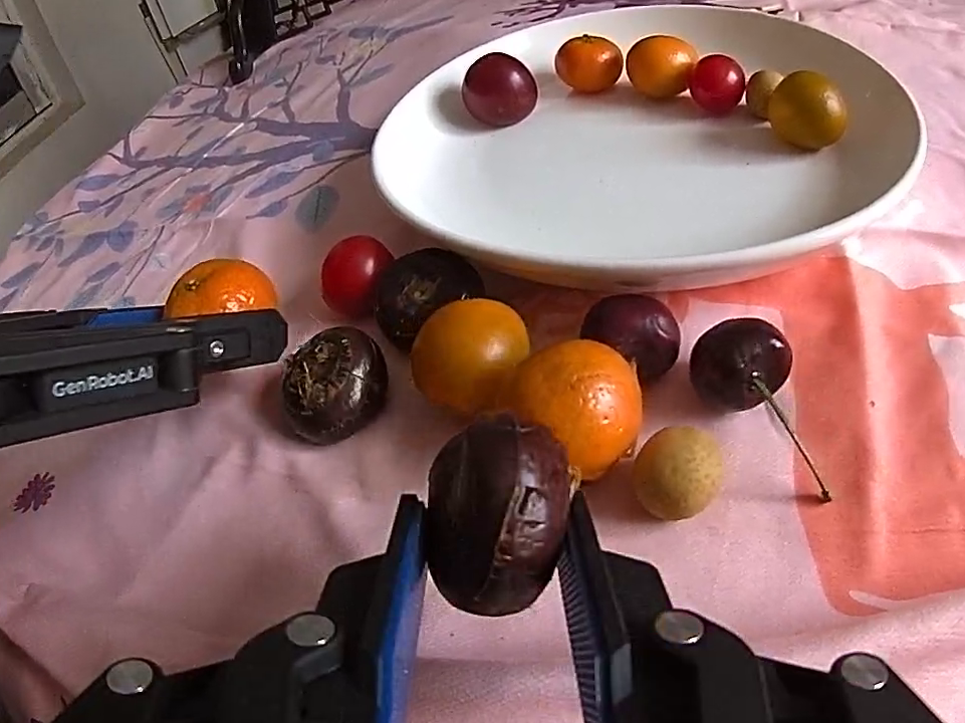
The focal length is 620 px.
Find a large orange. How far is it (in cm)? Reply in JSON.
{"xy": [574, 387], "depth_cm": 15.7}
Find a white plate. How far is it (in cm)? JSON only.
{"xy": [619, 188], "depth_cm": 25.9}
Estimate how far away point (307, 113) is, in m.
0.42
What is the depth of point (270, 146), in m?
0.40
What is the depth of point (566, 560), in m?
0.10
